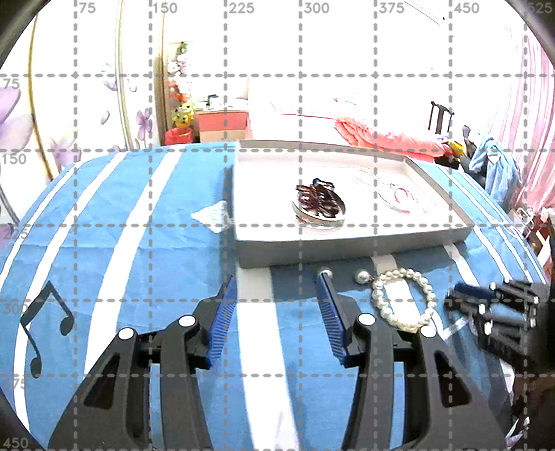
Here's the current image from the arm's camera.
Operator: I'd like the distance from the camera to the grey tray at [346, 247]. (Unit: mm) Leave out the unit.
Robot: 173
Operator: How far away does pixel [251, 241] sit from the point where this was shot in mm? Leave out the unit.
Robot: 152
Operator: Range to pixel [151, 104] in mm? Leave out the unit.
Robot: 1399
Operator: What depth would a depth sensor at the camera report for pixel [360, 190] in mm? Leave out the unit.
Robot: 284
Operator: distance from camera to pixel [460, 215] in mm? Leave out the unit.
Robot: 235
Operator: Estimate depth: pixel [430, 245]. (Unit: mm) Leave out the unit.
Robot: 205
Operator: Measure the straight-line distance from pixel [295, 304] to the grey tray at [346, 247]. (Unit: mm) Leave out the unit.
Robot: 63
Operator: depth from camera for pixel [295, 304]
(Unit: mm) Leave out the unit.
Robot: 155
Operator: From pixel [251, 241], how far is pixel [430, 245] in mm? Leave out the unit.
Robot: 207
